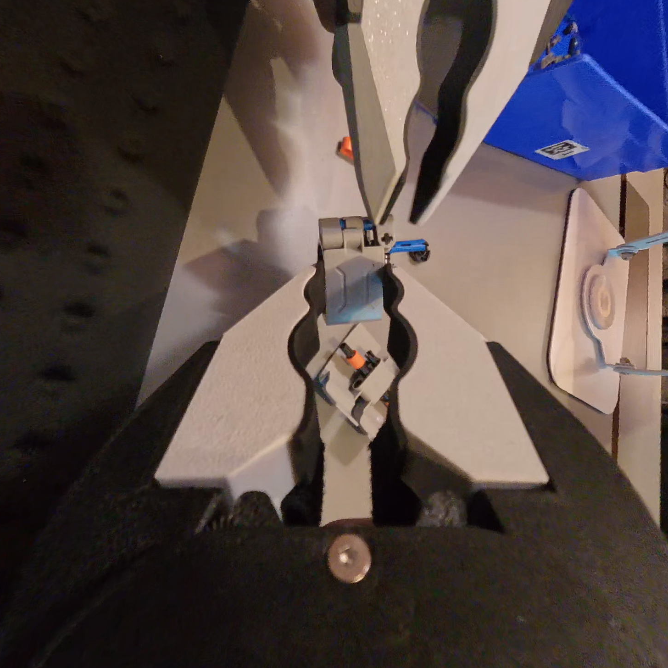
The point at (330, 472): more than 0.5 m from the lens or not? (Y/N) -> N
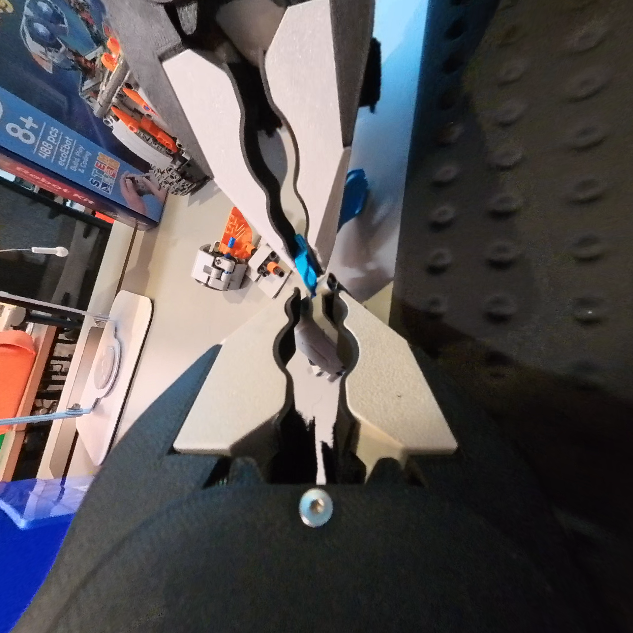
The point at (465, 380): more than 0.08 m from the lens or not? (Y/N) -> Y
